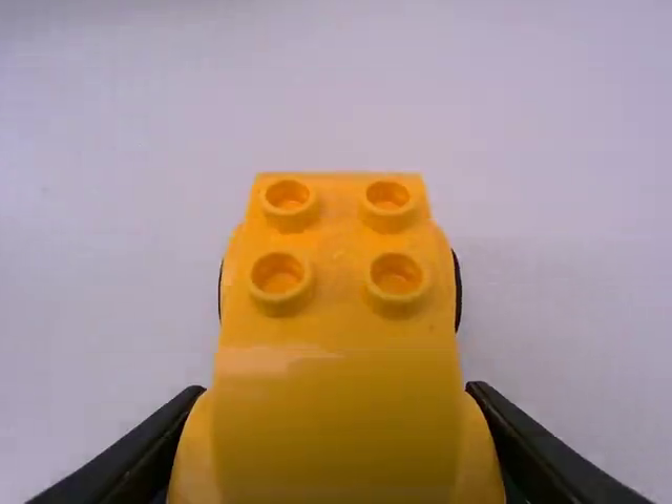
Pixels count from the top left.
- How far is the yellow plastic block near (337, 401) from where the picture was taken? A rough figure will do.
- About 57 mm.
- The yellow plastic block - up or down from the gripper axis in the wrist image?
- Up.
